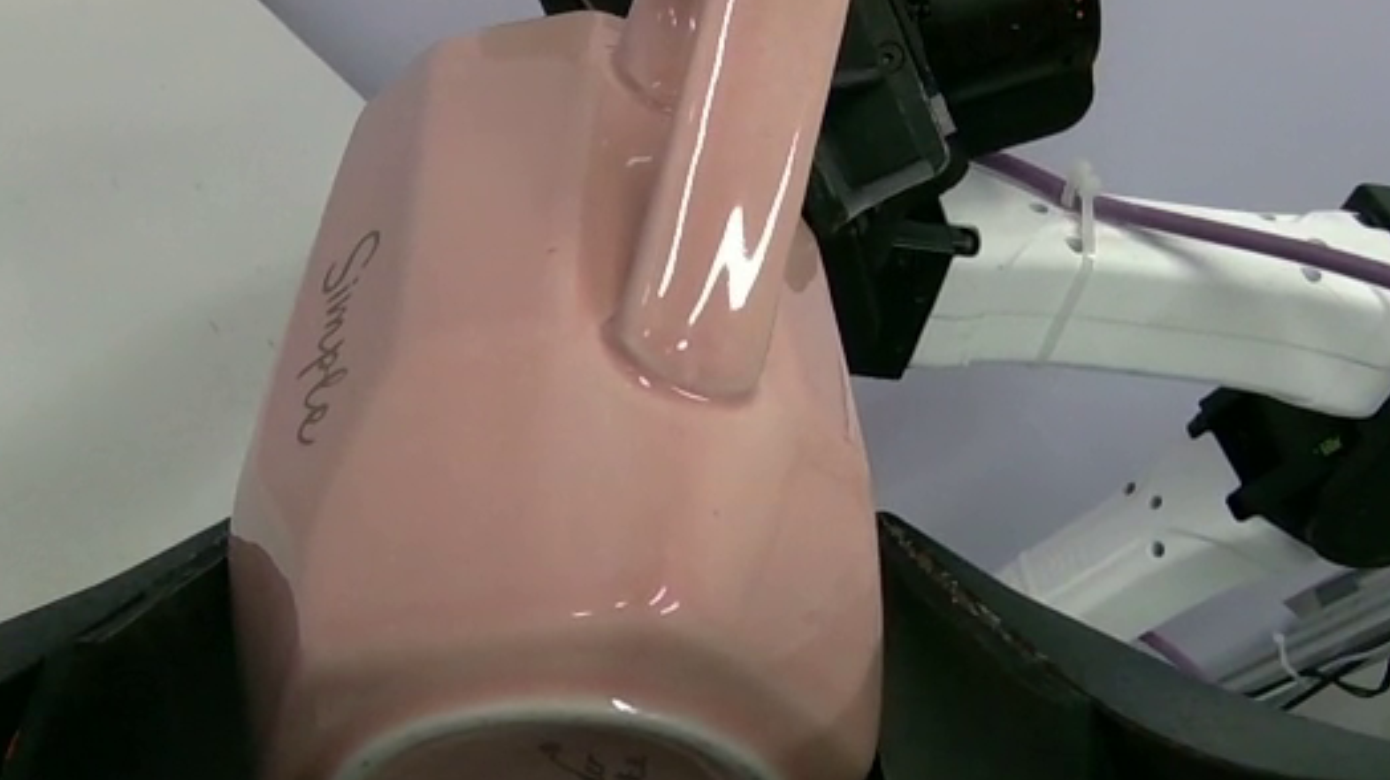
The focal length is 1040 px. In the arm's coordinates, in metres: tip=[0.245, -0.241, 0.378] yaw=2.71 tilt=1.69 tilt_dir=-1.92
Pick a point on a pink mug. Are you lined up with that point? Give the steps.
Pink mug: at (555, 563)
Going straight down, the gripper lands at: (573, 527)
Gap right in the picture ~ -0.021 m
Gap up in the picture ~ -0.040 m
Picture right, in the arm's axes = (cos(yaw), sin(yaw)) = (cos(2.71), sin(2.71)) = (-0.908, 0.418)
Picture up, in the arm's axes = (-sin(yaw), cos(yaw)) = (-0.418, -0.908)
Move = gap right * picture right + gap up * picture up = -0.021 * (-0.908, 0.418) + (-0.040) * (-0.418, -0.908) = (0.036, 0.028) m
Goal = tip + move = (0.245, -0.241) + (0.036, 0.028) = (0.281, -0.213) m
Distance to move = sqrt(0.036**2 + 0.028**2) = 0.046 m
Lined up (within 0.02 m)? 0.046 >= 0.02, so no
